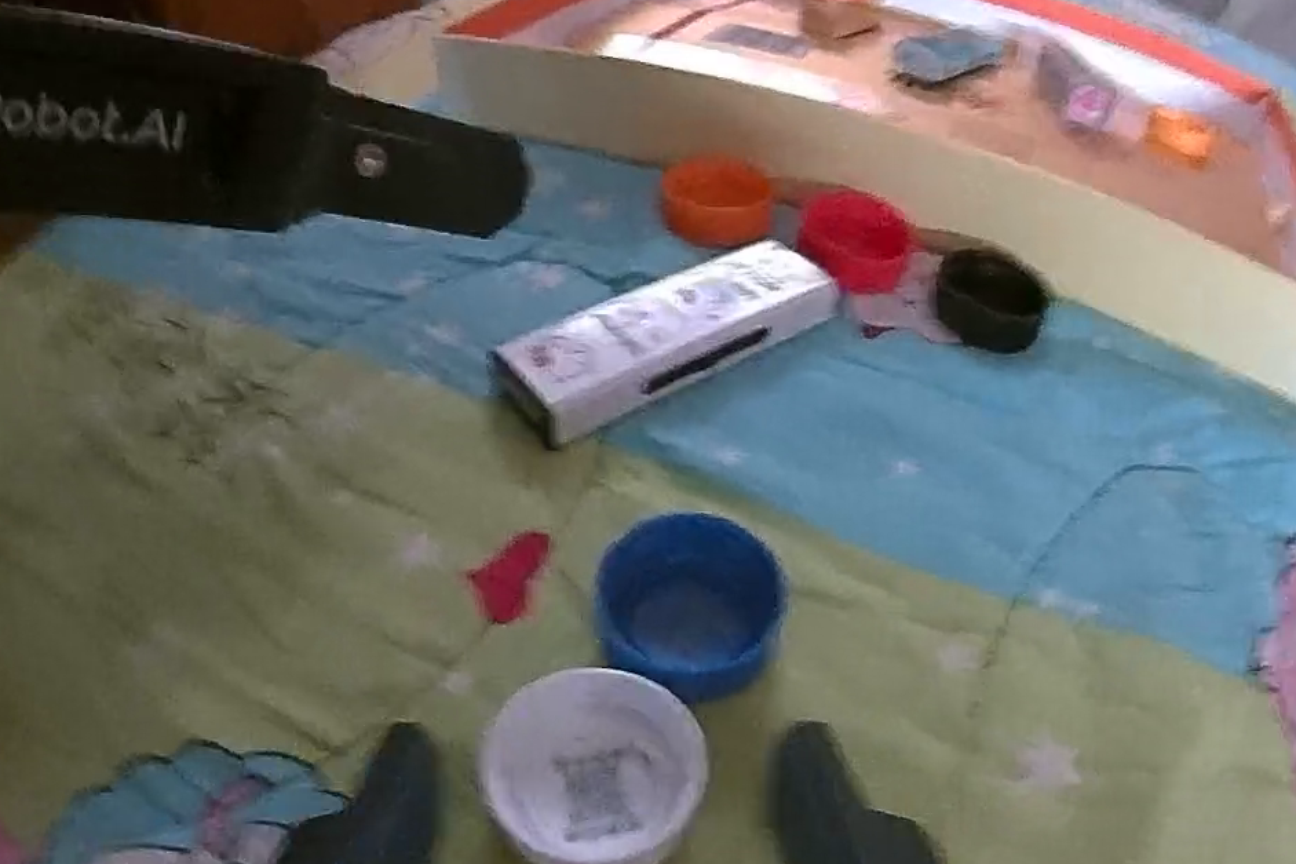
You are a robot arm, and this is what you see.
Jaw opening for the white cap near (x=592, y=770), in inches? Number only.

1.3

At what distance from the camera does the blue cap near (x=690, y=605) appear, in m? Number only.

0.143

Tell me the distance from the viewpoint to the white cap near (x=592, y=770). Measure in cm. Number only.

12.4

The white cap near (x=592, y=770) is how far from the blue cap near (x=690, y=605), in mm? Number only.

34

